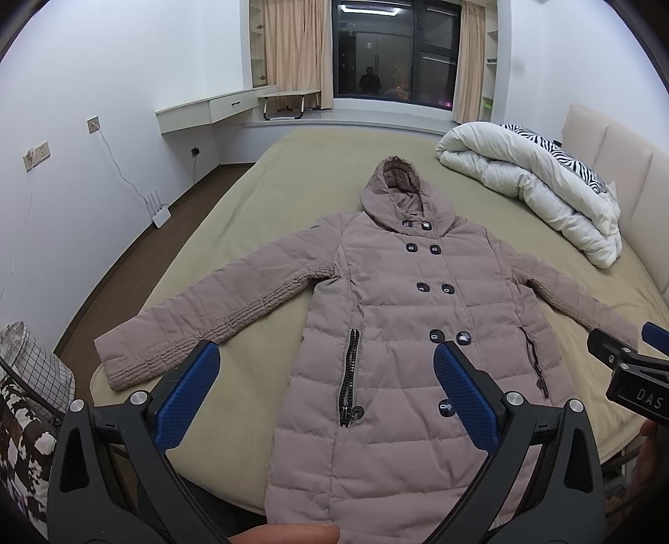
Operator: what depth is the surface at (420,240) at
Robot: About 0.57m.
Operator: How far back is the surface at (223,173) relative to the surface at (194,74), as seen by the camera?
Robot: About 0.85m.
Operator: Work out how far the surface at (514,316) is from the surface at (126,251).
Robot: About 2.12m.
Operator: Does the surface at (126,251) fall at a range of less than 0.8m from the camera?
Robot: No.
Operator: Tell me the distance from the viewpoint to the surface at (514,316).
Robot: About 0.39m.
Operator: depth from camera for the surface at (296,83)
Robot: About 2.45m.
